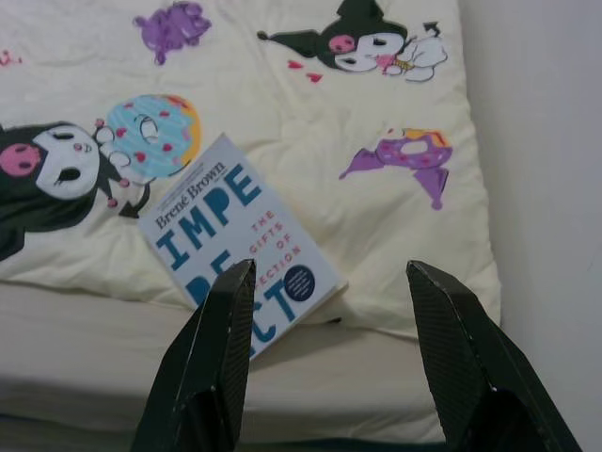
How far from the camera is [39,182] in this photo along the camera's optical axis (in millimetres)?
416

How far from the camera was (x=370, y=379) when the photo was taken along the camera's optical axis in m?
0.393

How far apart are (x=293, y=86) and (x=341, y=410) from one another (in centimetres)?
39.9

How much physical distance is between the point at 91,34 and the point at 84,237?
33.3 cm

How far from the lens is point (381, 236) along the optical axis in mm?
397

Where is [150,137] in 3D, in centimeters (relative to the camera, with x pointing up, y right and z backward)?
(10.3, -18.0, -45.9)

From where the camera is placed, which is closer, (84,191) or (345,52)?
(84,191)

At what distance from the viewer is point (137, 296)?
15.80 inches

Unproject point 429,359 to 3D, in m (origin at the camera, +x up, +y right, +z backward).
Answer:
(-0.034, 0.032, -0.097)

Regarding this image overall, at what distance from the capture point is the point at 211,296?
87 millimetres

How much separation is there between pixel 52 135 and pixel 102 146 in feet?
0.199

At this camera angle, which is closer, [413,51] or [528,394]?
[528,394]

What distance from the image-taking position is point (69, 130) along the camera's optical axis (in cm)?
45.2

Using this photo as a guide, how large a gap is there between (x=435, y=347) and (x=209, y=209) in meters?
0.333

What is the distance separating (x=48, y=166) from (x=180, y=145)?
14.1cm

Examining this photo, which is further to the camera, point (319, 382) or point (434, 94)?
point (434, 94)

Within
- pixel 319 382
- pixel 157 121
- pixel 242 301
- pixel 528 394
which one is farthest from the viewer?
pixel 157 121

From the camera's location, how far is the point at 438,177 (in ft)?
1.364

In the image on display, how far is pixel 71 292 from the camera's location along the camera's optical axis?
0.407m

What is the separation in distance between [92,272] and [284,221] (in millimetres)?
205

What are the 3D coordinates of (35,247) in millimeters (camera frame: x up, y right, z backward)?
(-23, -277, -402)

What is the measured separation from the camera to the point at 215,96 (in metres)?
0.505

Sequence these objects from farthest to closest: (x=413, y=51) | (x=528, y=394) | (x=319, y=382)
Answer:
(x=413, y=51), (x=319, y=382), (x=528, y=394)
